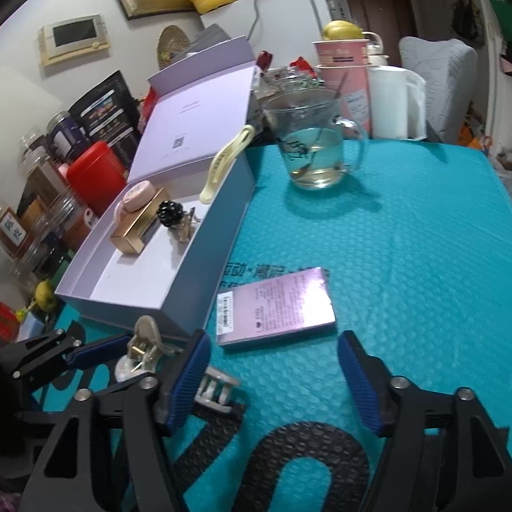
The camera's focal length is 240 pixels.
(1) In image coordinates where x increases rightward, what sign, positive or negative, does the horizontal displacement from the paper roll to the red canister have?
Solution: Negative.
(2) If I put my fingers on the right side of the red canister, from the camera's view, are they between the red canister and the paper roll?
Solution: Yes.
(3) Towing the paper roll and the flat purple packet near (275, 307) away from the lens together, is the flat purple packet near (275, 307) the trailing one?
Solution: Yes.
